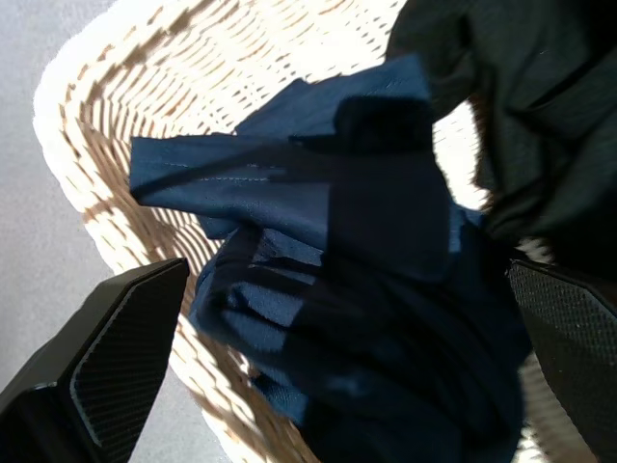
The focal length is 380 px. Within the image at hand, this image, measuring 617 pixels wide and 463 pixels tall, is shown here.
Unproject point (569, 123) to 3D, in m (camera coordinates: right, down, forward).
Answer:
(0.106, -0.045, 0.150)

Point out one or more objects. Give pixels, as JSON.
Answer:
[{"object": "navy garment", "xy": [329, 290]}]

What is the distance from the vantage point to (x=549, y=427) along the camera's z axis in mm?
184

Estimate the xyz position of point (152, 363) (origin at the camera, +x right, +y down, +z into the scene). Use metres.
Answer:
(-0.038, 0.031, 0.092)

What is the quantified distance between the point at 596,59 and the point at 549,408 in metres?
0.16

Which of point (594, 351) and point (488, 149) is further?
point (488, 149)

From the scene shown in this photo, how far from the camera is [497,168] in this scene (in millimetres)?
177

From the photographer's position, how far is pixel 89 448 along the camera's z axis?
6.6 centimetres

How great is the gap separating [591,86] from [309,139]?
11.4 centimetres

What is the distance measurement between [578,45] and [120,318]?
0.587ft

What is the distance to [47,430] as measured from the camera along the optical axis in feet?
0.20

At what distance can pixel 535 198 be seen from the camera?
169mm

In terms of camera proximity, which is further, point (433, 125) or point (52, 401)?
point (433, 125)

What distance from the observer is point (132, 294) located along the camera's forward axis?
0.276ft

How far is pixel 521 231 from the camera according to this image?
0.17 meters

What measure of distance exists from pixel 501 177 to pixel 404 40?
0.255 ft

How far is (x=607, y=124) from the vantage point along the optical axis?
141 millimetres

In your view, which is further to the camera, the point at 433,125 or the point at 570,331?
the point at 433,125
